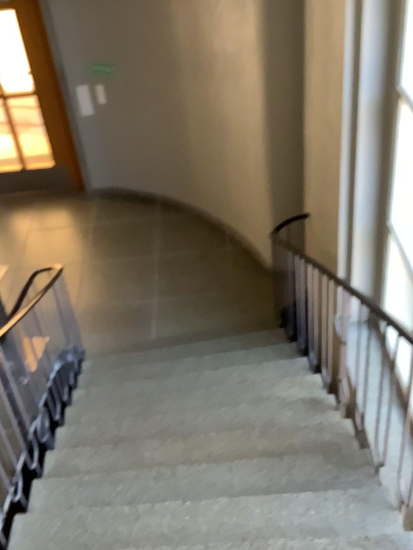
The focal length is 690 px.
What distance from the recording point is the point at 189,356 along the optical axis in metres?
5.02

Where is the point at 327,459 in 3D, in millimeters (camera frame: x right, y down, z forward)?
(576, 878, 3337)

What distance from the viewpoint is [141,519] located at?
2.91 meters

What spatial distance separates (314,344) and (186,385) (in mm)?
866

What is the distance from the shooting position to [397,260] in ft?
13.7

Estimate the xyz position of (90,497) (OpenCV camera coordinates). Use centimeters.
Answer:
(-52, 100, 313)

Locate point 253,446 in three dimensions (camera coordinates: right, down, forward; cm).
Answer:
(24, 87, 356)

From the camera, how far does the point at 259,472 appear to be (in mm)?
3282

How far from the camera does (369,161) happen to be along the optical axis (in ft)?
12.8

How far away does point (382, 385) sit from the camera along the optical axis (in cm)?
312

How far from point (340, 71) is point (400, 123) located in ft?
1.50

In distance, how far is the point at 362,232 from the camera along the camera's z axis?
4.18m

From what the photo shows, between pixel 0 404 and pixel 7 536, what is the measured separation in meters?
0.56

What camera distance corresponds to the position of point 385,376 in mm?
3055

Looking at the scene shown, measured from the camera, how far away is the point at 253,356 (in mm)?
4909

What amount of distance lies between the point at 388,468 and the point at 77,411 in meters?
2.01
